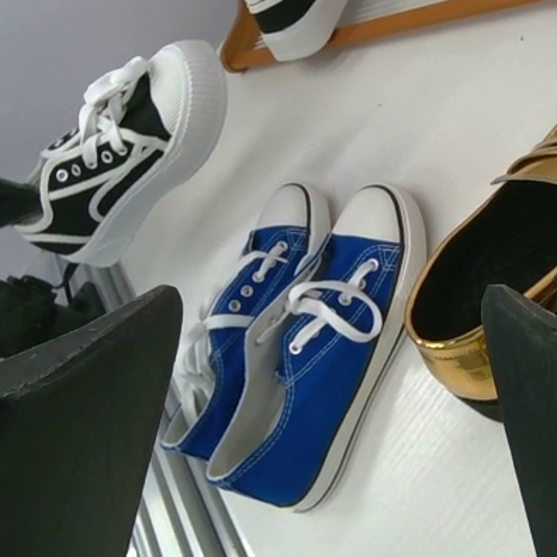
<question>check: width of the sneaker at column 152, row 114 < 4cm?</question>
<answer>no</answer>
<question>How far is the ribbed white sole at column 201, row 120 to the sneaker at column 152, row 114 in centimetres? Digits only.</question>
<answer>3.6</answer>
